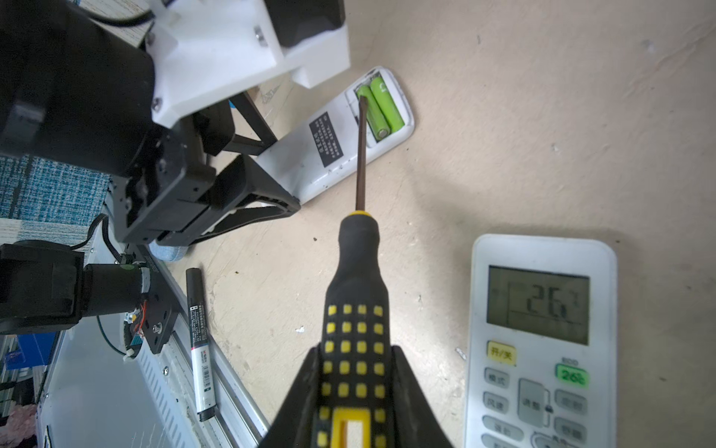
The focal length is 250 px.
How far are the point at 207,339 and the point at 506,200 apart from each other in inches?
12.03

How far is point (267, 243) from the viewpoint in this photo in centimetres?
24.2

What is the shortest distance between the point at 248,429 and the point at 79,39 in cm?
27.2

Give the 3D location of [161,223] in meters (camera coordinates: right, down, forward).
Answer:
(-0.092, 0.001, 0.120)

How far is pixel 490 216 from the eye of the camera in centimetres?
14.2

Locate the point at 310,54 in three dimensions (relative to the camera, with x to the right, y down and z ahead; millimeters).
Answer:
(-19, -68, 110)

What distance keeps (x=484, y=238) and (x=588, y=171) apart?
5.6 cm

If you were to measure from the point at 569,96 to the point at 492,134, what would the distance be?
0.121 feet

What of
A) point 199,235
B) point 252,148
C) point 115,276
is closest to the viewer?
point 199,235

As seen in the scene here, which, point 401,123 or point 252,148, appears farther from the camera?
point 252,148

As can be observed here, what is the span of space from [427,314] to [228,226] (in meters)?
0.14

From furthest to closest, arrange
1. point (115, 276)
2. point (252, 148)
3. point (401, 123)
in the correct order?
point (115, 276) > point (252, 148) > point (401, 123)

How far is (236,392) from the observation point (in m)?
0.24

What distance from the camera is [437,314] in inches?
5.96

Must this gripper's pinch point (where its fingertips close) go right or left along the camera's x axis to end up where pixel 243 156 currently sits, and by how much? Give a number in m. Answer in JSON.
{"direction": "left", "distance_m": 0.054}

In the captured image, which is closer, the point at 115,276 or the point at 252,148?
the point at 252,148

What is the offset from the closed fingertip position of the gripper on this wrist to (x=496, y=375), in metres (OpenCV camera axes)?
(0.068, 0.017, 0.024)

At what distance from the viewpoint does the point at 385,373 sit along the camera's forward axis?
2.85 inches

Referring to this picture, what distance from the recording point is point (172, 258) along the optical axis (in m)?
0.30

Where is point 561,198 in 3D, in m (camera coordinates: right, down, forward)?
(0.104, -0.010, 0.126)

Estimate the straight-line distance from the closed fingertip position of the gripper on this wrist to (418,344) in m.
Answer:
0.08

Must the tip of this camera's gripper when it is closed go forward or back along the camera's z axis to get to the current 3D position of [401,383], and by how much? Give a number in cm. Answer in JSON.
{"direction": "back", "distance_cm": 2.8}

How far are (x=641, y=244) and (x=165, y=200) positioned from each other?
8.14 inches

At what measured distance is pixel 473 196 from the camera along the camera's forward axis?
0.485ft

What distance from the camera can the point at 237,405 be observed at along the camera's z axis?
0.24m

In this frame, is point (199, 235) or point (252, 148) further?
point (252, 148)

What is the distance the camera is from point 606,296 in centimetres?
10.2
